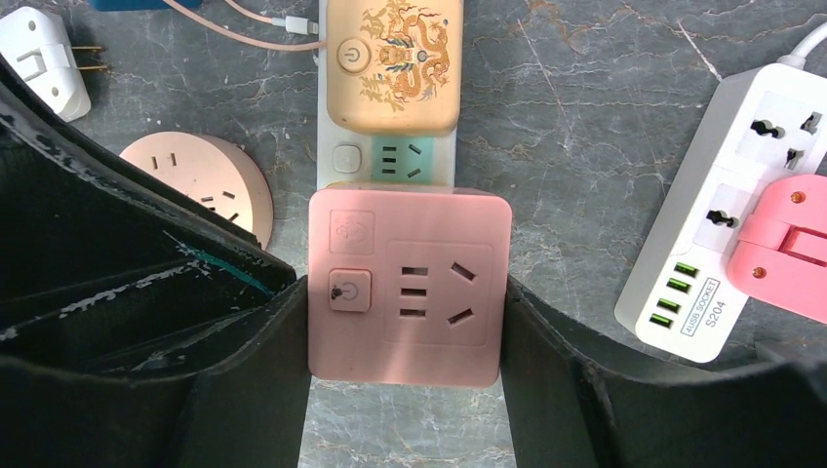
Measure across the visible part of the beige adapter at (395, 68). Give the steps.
Actual size ≈ 5.5 cm
Edge pixels: (327, 68), (459, 68)
Size in pixels = 459 − 327 = 132 px
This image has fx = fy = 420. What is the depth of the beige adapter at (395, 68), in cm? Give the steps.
Depth = focal length × actual size / size in pixels = 420 × 5.5 / 132 = 17.5 cm
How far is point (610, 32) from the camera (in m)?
0.242
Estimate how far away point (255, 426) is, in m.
0.087
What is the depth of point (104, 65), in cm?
27.6
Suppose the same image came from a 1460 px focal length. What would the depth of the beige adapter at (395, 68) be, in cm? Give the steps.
Depth = focal length × actual size / size in pixels = 1460 × 5.5 / 132 = 60.8 cm
